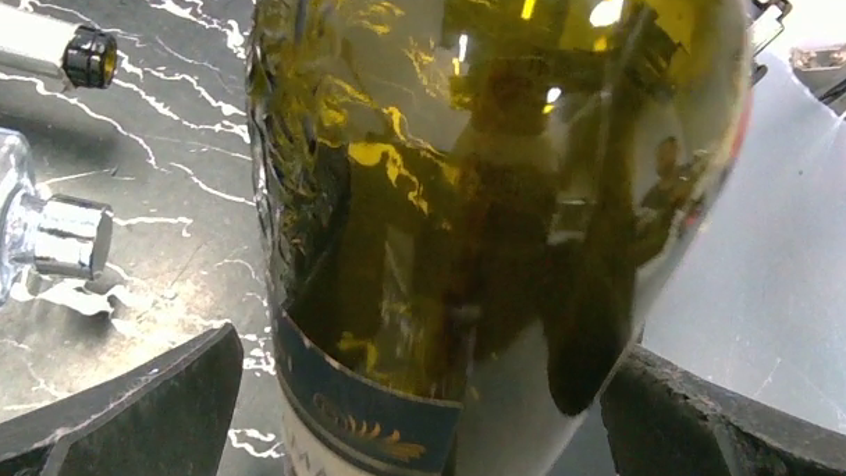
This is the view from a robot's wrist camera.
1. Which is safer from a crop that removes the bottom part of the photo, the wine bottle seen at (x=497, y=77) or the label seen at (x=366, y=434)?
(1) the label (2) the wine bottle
(2) the wine bottle
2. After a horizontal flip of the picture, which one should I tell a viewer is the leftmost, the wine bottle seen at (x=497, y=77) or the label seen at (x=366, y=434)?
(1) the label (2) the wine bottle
(2) the wine bottle
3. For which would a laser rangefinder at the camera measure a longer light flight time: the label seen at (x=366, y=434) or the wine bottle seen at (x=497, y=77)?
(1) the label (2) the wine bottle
(1) the label
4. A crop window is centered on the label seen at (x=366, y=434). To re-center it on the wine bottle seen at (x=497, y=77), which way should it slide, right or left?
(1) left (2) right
(2) right
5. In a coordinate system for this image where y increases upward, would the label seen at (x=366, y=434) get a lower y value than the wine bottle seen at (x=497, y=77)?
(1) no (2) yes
(2) yes
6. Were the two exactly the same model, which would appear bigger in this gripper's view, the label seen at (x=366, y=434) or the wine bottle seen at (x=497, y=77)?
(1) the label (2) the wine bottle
(2) the wine bottle
